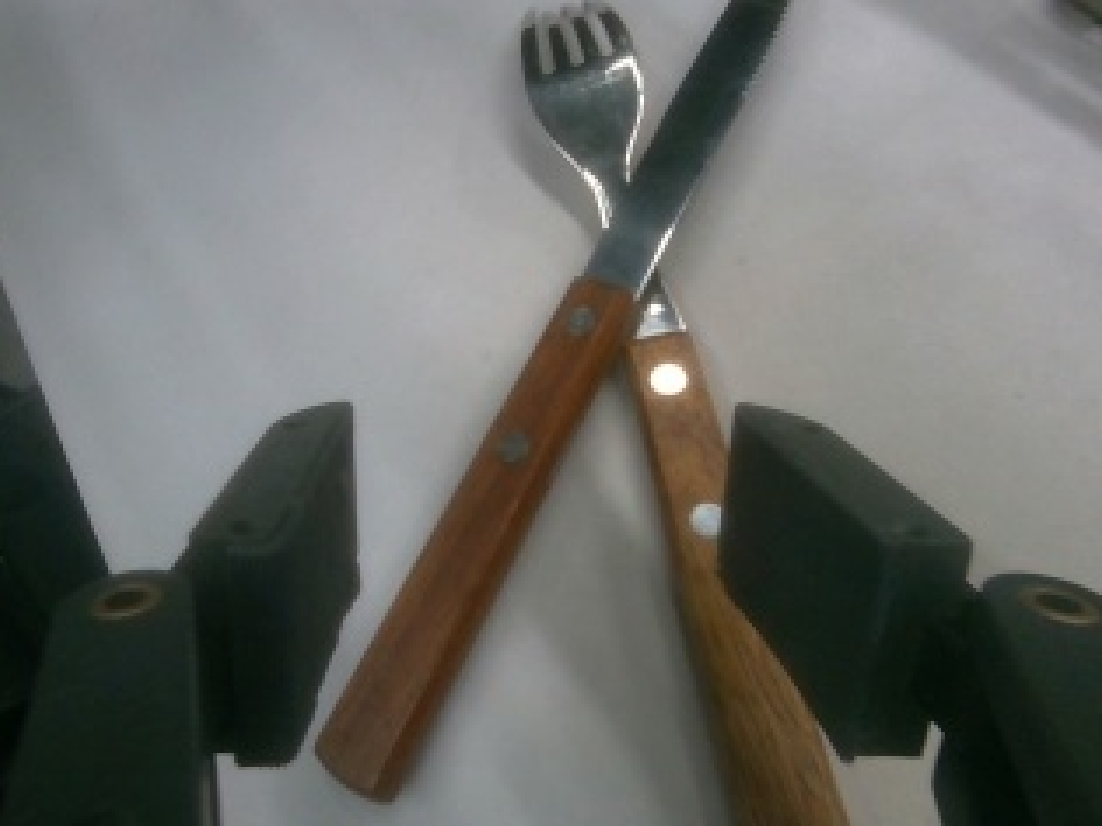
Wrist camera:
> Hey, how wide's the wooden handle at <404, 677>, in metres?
0.013 m
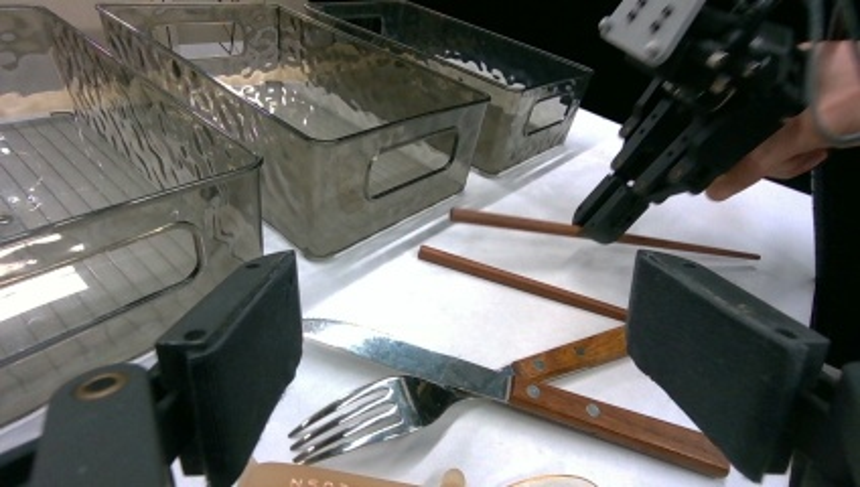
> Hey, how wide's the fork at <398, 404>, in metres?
0.023 m
